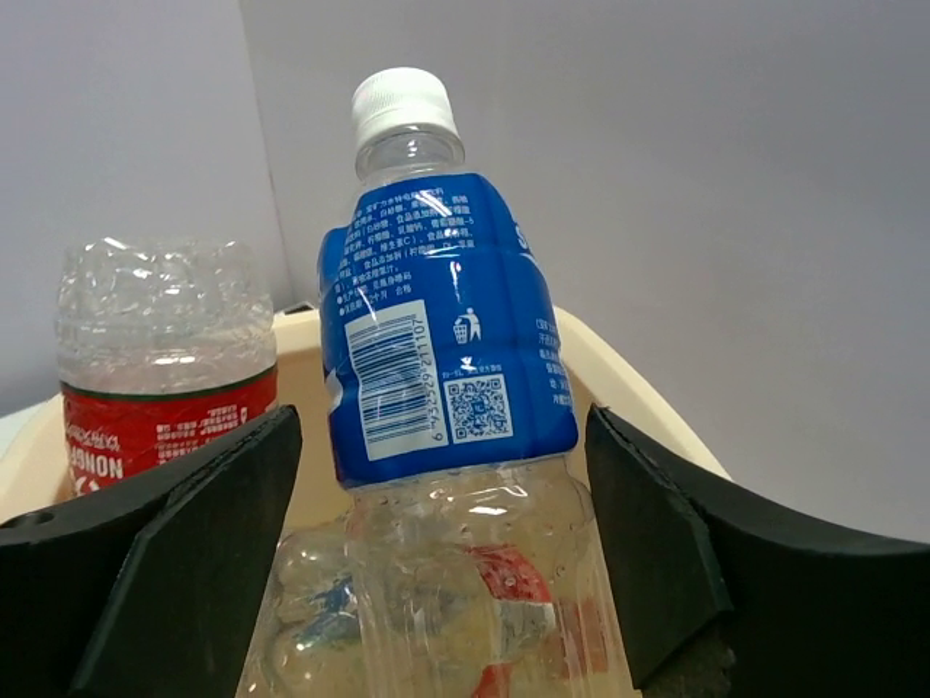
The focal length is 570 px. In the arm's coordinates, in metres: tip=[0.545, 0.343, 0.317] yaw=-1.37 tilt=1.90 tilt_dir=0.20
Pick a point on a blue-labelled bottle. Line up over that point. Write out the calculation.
Blue-labelled bottle: at (438, 327)
Where the gripper would land: (441, 420)
Gap right in the image ≈ -0.001 m
Gap up in the image ≈ -0.008 m, ignoring height (the point only appears above the landing spot because of the viewpoint)
Image right, in the arm's axes = (cos(yaw), sin(yaw)) = (cos(-1.37), sin(-1.37)) = (0.199, -0.980)
Image up, in the arm's axes = (-sin(yaw), cos(yaw)) = (0.980, 0.199)
Move = gap right × image right + gap up × image up = -0.001 × (0.199, -0.980) + (-0.008) × (0.980, 0.199) = (-0.008, -0.001) m
Target = tip + move = (0.545, 0.343) + (-0.008, -0.001) = (0.537, 0.342) m
Length of the move = √((-0.008)² + (-0.001)²) = 0.008 m
Lined up to begin with (within 0.02 m)? 0.008 < 0.02, so yes
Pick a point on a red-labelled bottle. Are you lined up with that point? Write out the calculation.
Red-labelled bottle: at (164, 384)
Where the gripper would land: (441, 420)
Gap right in the image ≈ -0.077 m
Gap up in the image ≈ 0.011 m
Image right, in the arm's axes = (cos(yaw), sin(yaw)) = (cos(-1.37), sin(-1.37)) = (0.199, -0.980)
Image up, in the arm's axes = (-sin(yaw), cos(yaw)) = (0.980, 0.199)
Move = gap right × image right + gap up × image up = -0.077 × (0.199, -0.980) + 0.011 × (0.980, 0.199) = (-0.005, 0.078) m
Target = tip + move = (0.545, 0.343) + (-0.005, 0.078) = (0.540, 0.421) m
Length of the move = √((-0.005)² + 0.078²) = 0.078 m
Lined up (within 0.02 m)? 0.078 ≥ 0.02, so no
